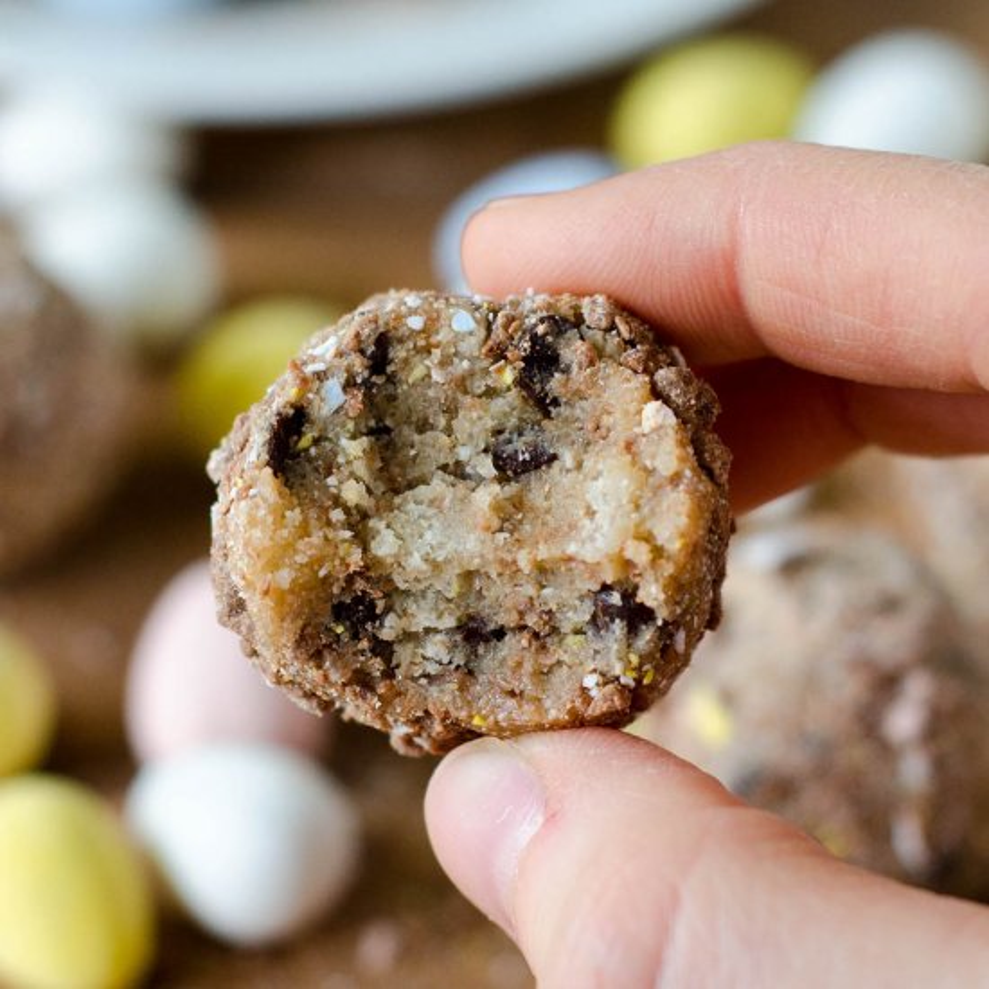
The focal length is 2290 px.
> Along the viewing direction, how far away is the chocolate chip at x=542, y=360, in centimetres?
Roughly 16.1 centimetres.
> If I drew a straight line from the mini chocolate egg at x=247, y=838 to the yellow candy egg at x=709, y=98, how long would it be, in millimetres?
About 108 millimetres apart.
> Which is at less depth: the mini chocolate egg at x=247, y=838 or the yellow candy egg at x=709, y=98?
The mini chocolate egg, by the look of it.
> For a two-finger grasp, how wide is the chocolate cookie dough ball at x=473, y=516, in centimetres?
Around 3.6 centimetres, I'd say.
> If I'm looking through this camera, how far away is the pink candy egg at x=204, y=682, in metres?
It's roughly 0.218 metres from the lens.
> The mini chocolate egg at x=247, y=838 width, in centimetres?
I'd put it at 1.8 centimetres.
